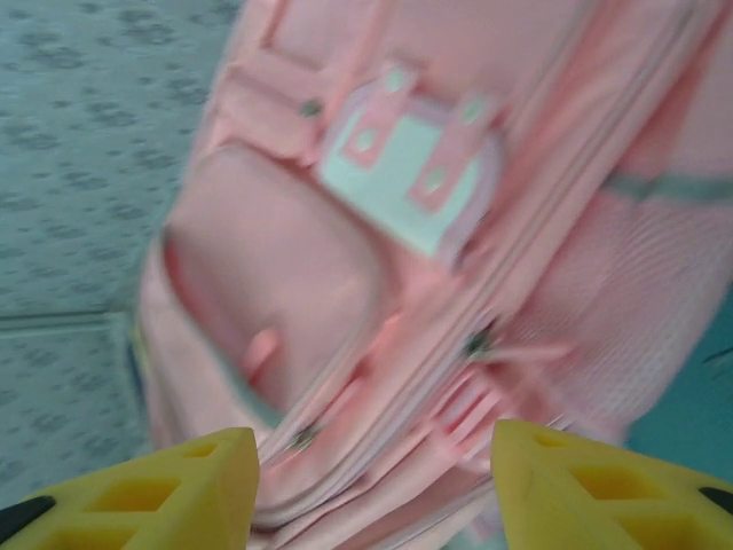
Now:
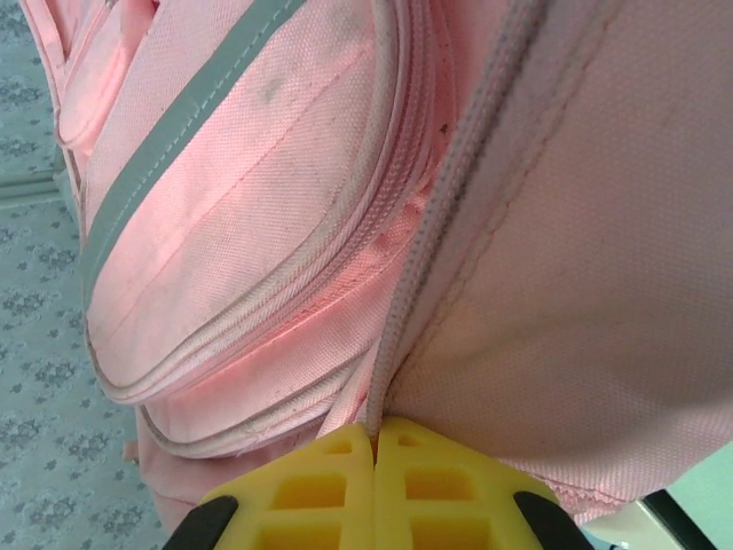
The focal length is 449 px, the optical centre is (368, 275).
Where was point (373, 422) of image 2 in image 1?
moved
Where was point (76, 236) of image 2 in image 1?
[108, 363]
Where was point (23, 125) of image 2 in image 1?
[97, 274]
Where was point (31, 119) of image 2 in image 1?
[105, 270]
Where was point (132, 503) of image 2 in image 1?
out of view
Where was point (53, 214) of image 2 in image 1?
[94, 342]
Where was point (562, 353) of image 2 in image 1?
out of view
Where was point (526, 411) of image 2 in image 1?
out of view
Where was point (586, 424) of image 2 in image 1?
out of view
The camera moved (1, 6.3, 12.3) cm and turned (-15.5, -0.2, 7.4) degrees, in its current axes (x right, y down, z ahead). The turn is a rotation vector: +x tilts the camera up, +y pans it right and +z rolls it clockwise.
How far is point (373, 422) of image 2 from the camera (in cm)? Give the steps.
In image 1: it moved, so can't triangulate
Estimated depth ≈ 8.9 cm
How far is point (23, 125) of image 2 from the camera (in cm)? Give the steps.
In image 1: (97, 274)
Lens distortion: small
Corrected for the turn = (97, 274) rotated by (15.5, 0.2, -7.4) degrees = (86, 186)
Parallax in x = 86 - 23 = 63 px
Pixels from centre = 86 - 368 = -282 px
Depth = (focal length * move right - pixels from centre * move ahead) / parallax = (449 * 1 - (-282) * 12.3) / 63 = (449 - (-3468.6)) / 63 = 3917.6 / 63 = 62.2 cm
